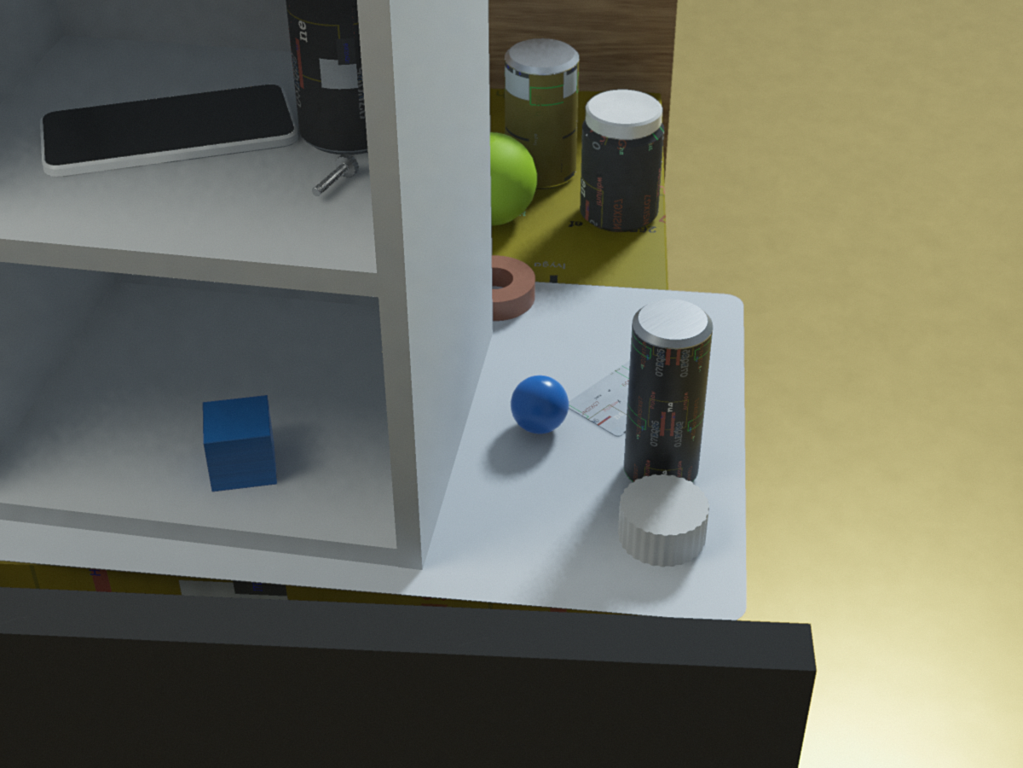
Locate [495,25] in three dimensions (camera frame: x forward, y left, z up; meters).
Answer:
(1.463, 0.016, 0.358)

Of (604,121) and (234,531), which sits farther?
(604,121)

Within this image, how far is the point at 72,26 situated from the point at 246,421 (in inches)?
12.80

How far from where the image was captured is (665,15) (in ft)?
4.741

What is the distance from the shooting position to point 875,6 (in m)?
3.752

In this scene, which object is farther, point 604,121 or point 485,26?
point 604,121

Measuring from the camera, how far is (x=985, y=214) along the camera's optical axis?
9.715ft

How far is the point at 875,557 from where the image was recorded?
2.200 meters

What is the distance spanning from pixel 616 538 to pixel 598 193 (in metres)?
0.387

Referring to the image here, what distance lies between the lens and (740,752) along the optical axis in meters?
0.486

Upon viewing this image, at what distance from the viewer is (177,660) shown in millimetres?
475

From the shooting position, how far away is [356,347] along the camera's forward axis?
1.130 metres

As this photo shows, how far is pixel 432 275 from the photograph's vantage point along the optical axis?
2.951ft

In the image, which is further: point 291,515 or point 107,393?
point 107,393

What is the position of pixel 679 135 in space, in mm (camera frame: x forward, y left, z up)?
(3224, -369, 548)

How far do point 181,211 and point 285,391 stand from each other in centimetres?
24.0

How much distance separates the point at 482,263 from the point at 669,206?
1.954 metres
